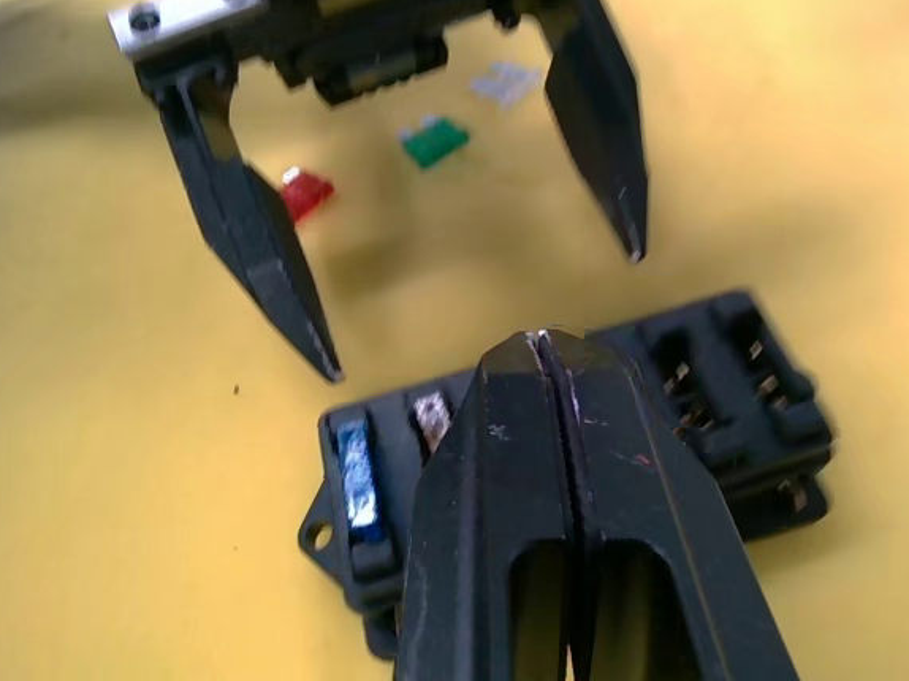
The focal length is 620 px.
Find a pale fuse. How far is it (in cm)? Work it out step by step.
Location: (507, 81)
Edges: (477, 77), (533, 91)
Apparent span = sqrt((533 - 477)^2 + (91 - 77)^2) = 58 px
Actual span ≈ 2.0 cm
Depth = focal length * actual span / apparent span = 620 * 2.0 / 58 = 21.4 cm
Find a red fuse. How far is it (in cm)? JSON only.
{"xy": [306, 195], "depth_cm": 18.0}
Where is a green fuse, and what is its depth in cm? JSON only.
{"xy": [436, 143], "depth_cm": 19.1}
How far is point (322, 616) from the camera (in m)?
0.126
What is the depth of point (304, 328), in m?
0.129
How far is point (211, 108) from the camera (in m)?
0.136
